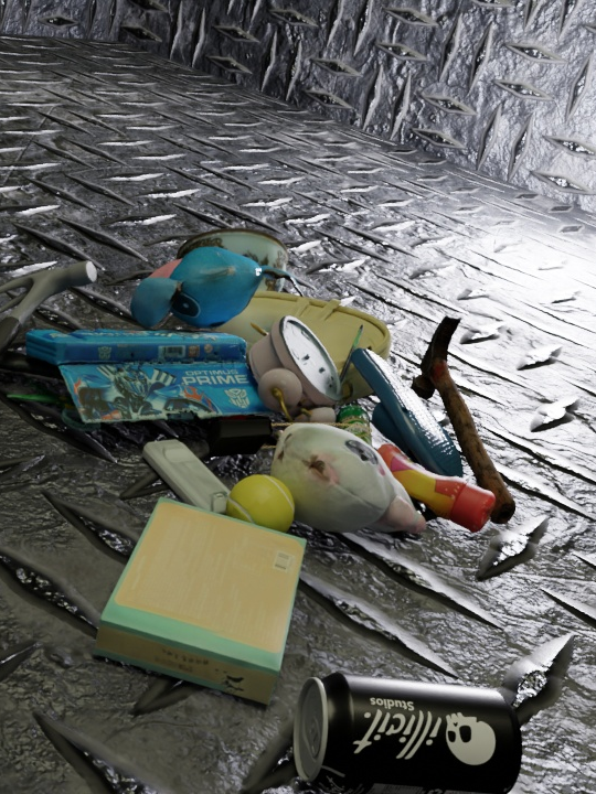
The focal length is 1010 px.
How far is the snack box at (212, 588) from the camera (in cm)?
84.7
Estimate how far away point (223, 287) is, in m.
1.217
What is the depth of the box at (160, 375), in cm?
113.4
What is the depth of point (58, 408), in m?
1.105
